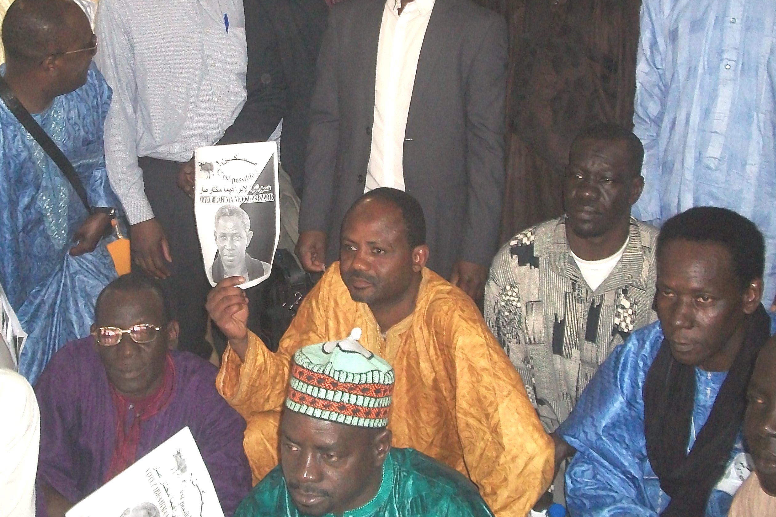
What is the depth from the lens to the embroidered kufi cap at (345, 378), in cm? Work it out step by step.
Edges: (288, 382), (394, 382)
True size parallel to the image plane ≈ 19.0 cm
Size in the image = 394 - 288 = 106 px
Focal length ≈ 1040 px
Distance from the camera = focal length · true size / size in the image = 1040 · 19.0 / 106 = 186.4 cm
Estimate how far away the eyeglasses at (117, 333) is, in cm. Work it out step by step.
Edges: (92, 334), (161, 329)
True size parallel to the image plane ≈ 15.2 cm
Size in the image = √((161 - 92)² + (334 - 329)²) = 69 px
Distance from the camera = focal length · true size / size in the image = 1040 · 15.2 / 69 = 229.1 cm
